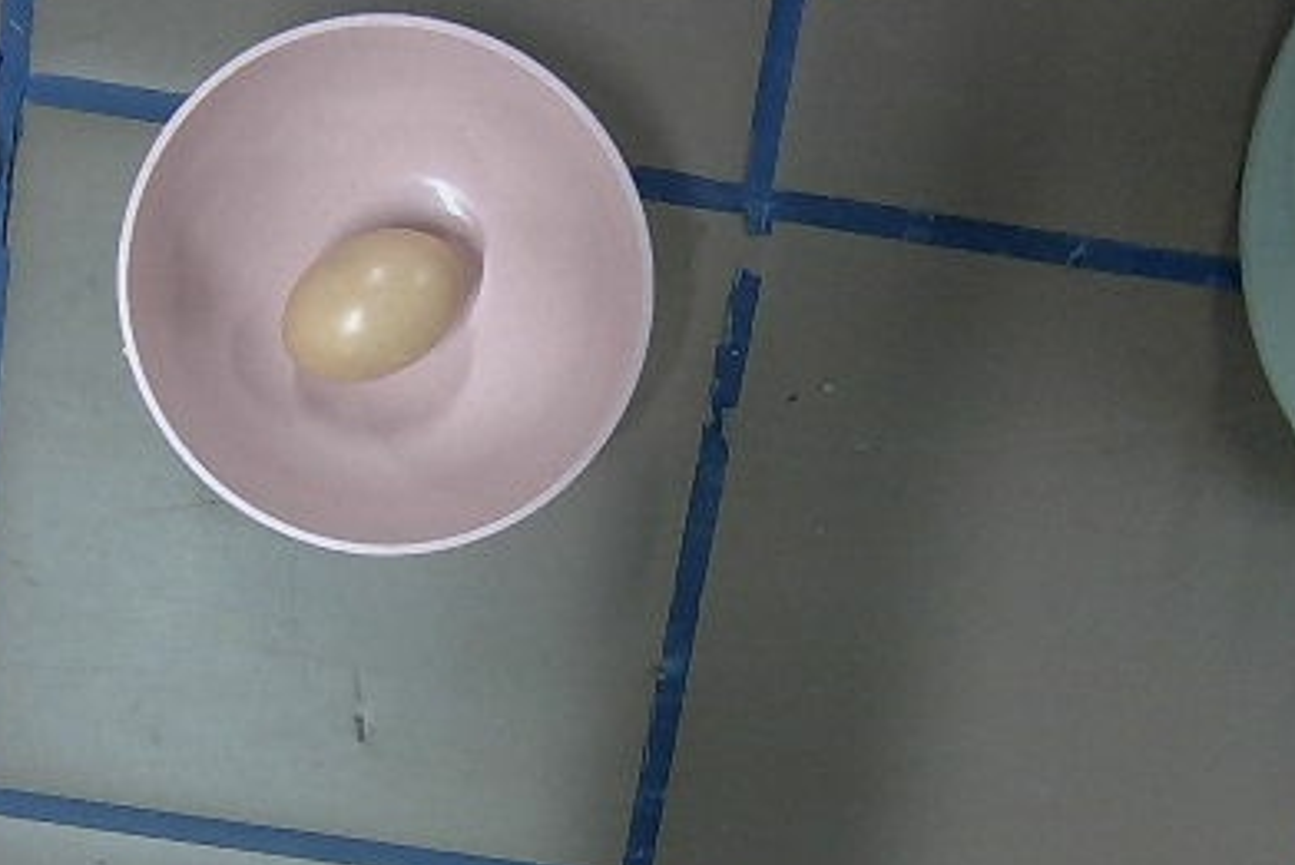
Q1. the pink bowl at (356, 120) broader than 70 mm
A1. yep

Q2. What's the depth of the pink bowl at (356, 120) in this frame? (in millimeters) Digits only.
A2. 465

